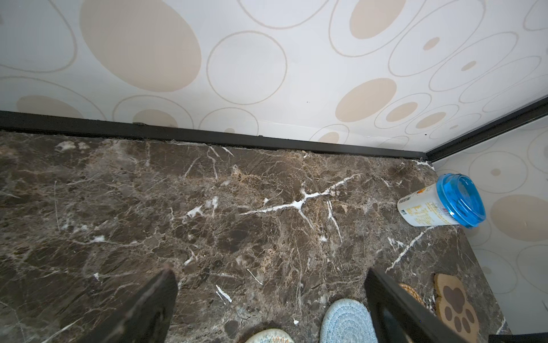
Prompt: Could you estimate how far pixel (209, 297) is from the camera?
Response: That's 22.3 cm.

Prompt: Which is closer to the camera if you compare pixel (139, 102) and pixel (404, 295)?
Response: I'd say pixel (404, 295).

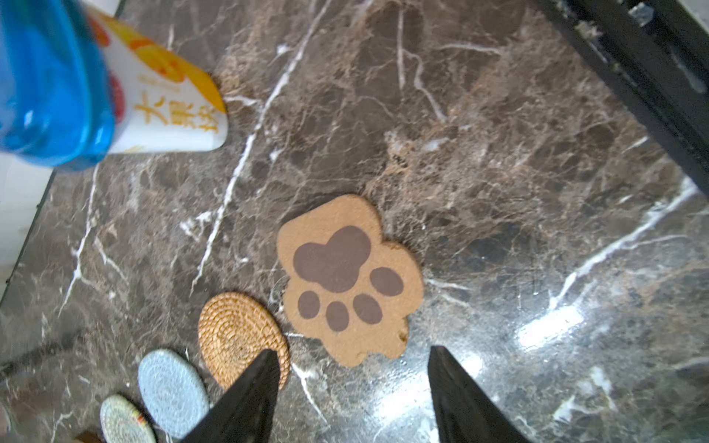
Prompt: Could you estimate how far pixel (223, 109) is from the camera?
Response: That's 20.3 cm.

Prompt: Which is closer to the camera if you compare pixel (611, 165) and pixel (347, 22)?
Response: I'd say pixel (611, 165).

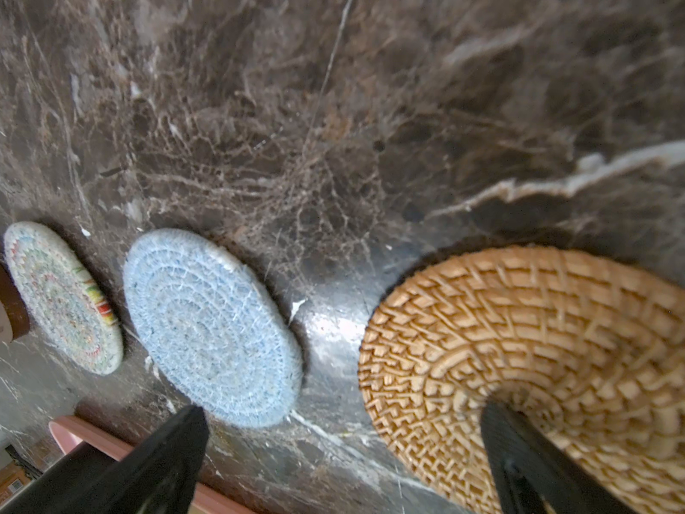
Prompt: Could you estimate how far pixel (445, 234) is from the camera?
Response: That's 8.5 cm.

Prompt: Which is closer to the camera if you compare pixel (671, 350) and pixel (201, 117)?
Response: I'd say pixel (671, 350).

